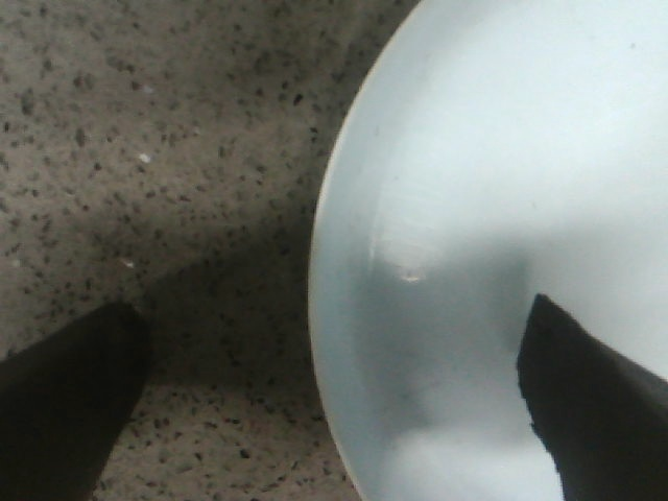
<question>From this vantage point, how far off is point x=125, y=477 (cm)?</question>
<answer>12.7</answer>
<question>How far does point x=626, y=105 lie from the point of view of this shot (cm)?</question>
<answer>12.8</answer>
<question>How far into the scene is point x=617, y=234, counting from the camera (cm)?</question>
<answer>13.1</answer>
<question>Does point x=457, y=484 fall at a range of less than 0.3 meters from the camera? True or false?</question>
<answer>true</answer>
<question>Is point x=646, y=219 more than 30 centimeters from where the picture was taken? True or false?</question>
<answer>false</answer>
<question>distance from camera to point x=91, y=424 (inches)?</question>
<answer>3.3</answer>
